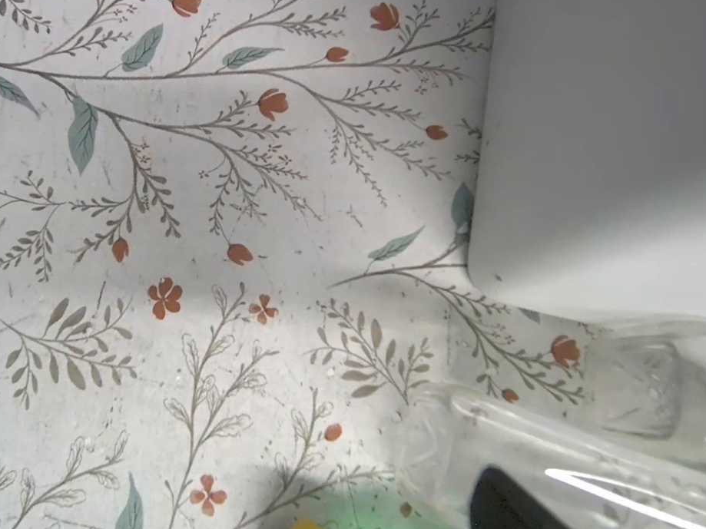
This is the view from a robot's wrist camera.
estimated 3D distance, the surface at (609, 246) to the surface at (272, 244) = 13 cm.
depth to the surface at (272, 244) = 24 cm.
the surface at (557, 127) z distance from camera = 19 cm.
